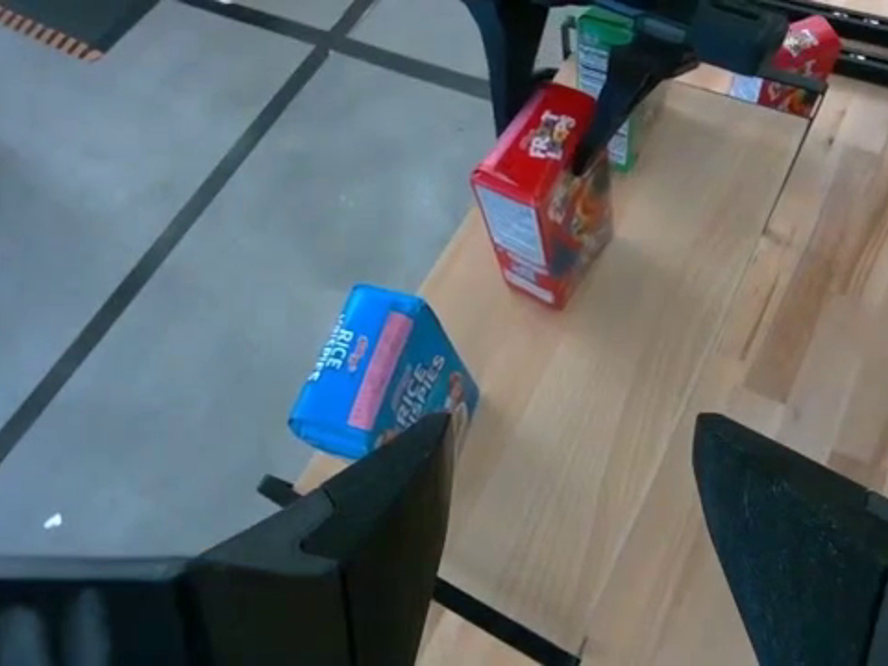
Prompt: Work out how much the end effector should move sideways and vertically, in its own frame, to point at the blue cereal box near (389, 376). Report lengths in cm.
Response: left 7.1 centimeters and down 4.9 centimeters

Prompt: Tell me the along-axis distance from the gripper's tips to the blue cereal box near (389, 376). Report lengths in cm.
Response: 14.3 centimeters

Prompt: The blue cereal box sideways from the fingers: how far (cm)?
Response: left 7.1 centimeters

